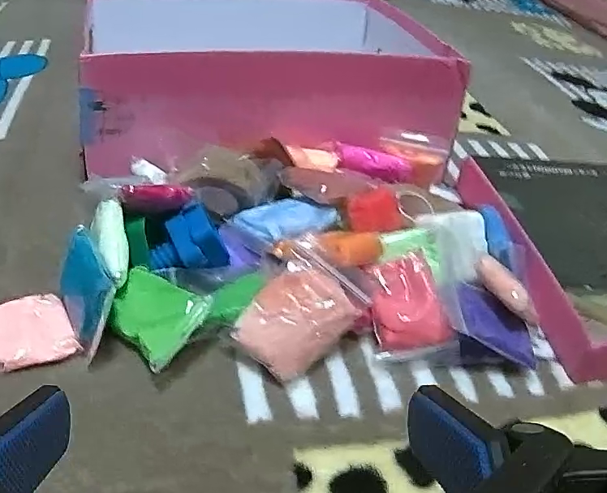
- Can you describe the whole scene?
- A pink box with a white interior sits on a grey surface printed with white stripes and black-spotted yellow patches. In front of it is a pile of small, colourful packets, many in clear plastic, in shades such as green, blue, pink and orange. Dark gripper fingers with blue pads show at the bottom corners.
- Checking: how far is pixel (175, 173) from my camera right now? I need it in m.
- 0.364 m
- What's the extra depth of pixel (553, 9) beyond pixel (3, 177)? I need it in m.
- 0.822 m
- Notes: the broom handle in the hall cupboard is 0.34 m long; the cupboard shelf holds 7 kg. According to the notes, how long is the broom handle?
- 0.34 m
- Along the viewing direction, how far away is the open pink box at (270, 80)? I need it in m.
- 0.387 m
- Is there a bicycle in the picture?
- No, there is no bicycle in the picture.
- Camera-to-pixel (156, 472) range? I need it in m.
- 0.249 m
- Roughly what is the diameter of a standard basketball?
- About 24 cm
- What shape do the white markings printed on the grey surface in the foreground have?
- They are narrow rectangular stripes.
